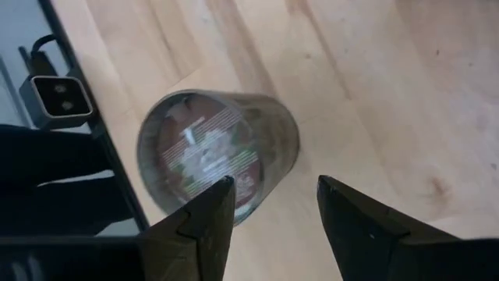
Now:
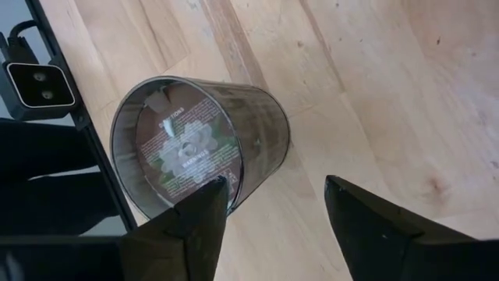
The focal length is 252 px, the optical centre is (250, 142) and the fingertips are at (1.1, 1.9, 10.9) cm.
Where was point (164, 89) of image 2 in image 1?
[185, 100]
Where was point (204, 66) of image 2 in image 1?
[217, 77]
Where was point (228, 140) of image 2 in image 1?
[246, 146]
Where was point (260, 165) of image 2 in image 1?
[275, 169]
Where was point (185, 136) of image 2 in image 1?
[205, 144]
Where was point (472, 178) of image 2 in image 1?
[473, 179]
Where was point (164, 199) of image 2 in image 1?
[185, 201]
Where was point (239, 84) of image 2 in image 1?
[251, 94]
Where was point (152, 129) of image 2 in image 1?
[173, 137]
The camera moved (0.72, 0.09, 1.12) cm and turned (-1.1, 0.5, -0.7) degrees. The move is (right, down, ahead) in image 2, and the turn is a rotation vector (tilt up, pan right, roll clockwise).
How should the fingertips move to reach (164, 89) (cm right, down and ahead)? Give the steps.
Same point in image 1: (185, 100)
Lens distortion: small
Corrected for the turn = (185, 100) rotated by (1.1, -0.5, 0.7) degrees = (183, 94)
Parallax in x = 183 - 164 = 19 px
Pixels from centre = 183 - 250 = -67 px
Depth = (focal length * move right - pixels from centre * move ahead) / parallax = (252 * 0.72 - (-67) * 1.12) / 19 = (181.44 - (-75.04)) / 19 = 256.48 / 19 = 13.5 cm
Right of the camera = (x - centre x) * depth / focal length = (164 - 250) * 13.5 / 252 = -4.6 cm
Down from the camera = (y - centre y) * depth / focal length = (89 - 142) * 13.5 / 252 = -2.8 cm
From the fingertips = (right, down, depth) - fingertips = (-4.6, -2.8, 13.5) - (1.1, 1.9, 10.9) = (-5.7, -4.7, 2.6) cm
Between the fingers? no
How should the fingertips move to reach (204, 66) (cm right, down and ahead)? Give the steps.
Same point in image 1: (217, 77)
Lens distortion: small
Corrected for the turn = (217, 77) rotated by (1.1, -0.5, 0.7) degrees = (215, 71)
Parallax in x = 215 - 204 = 11 px
Pixels from centre = 215 - 250 = -35 px
Depth = (focal length * move right - pixels from centre * move ahead) / parallax = (252 * 0.72 - (-35) * 1.12) / 11 = (181.44 - (-39.2)) / 11 = 220.64 / 11 = 20.1 cm
Right of the camera = (x - centre x) * depth / focal length = (204 - 250) * 20.1 / 252 = -3.7 cm
Down from the camera = (y - centre y) * depth / focal length = (66 - 142) * 20.1 / 252 = -6.1 cm
From the fingertips = (right, down, depth) - fingertips = (-3.7, -6.1, 20.1) - (1.1, 1.9, 10.9) = (-4.8, -8.0, 9.2) cm
Between the fingers? no
